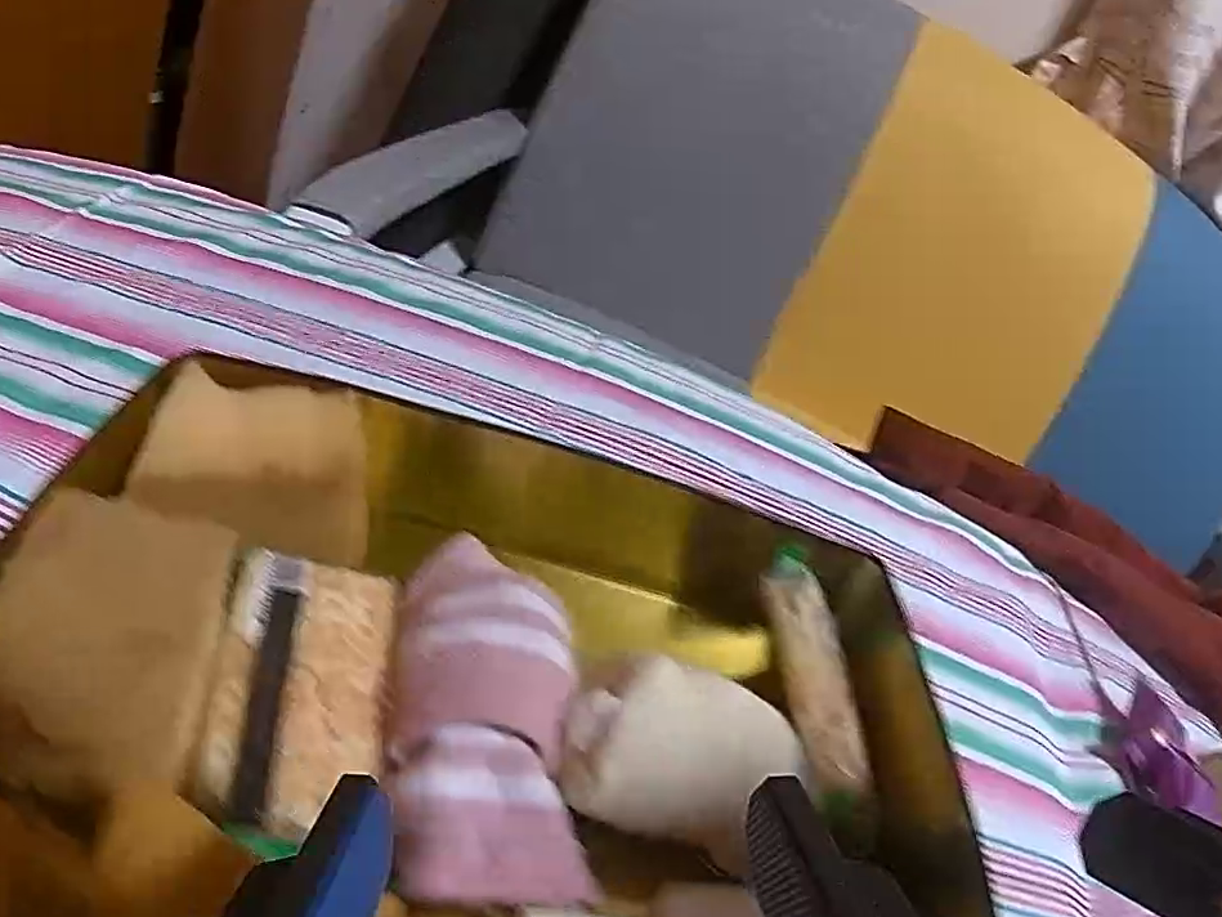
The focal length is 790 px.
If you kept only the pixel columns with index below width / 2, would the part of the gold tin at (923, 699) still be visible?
no
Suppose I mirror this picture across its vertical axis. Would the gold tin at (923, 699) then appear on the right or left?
left
